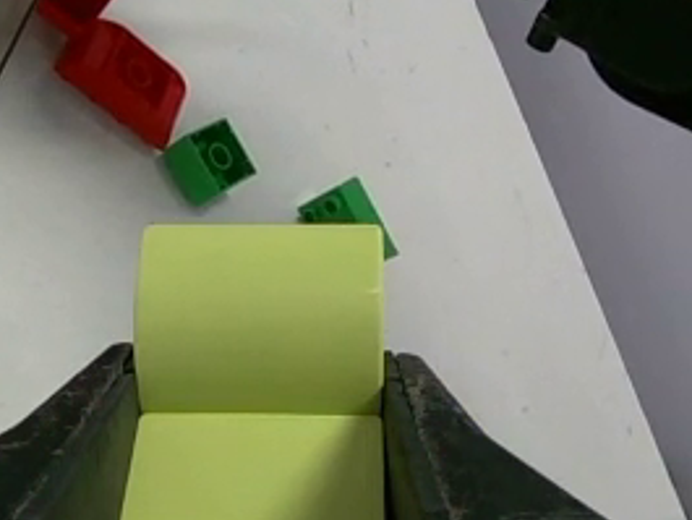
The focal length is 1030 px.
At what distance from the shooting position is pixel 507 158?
0.740 m

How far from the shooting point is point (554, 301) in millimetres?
719

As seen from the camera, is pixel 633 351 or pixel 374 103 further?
pixel 633 351

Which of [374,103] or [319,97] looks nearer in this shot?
[319,97]

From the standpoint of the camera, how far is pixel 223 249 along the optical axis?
134mm

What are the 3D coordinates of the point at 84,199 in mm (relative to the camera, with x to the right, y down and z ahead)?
(-115, -26, 447)

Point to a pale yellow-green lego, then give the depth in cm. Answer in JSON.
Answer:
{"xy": [262, 322], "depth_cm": 13.0}

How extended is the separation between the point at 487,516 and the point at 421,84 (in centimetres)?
61.8

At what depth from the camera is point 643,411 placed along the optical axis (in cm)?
81.1

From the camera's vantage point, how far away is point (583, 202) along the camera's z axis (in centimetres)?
81.8

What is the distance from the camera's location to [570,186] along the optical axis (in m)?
0.822

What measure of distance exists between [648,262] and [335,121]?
31.7 cm

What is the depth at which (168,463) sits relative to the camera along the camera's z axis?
124 mm

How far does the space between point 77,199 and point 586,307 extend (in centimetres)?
42.7

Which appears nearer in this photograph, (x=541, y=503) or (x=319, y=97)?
(x=541, y=503)

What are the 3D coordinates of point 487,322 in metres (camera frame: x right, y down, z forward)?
(0.088, 0.039, 0.646)

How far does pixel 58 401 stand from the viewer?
0.382ft

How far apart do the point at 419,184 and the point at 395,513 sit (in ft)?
1.770
